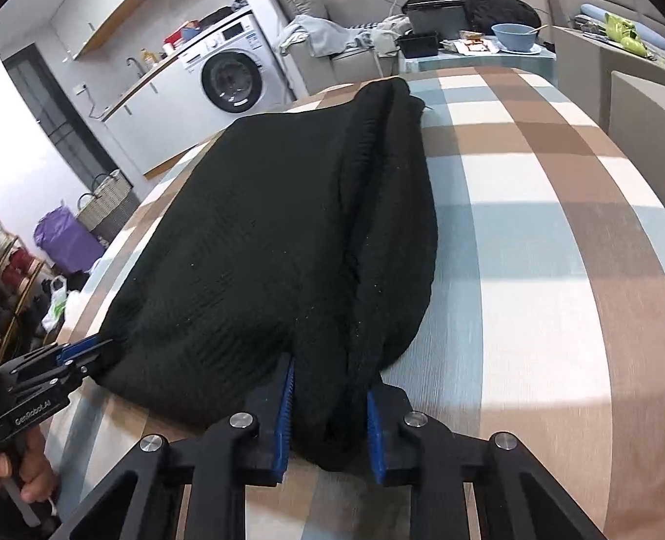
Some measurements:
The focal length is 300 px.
3D distance between pixel x=174, y=353 and pixel x=445, y=49: 47.8 inches
pixel x=140, y=96 depth from viewpoint: 72.8 inches
pixel x=174, y=353 z distance from camera: 6.3 inches
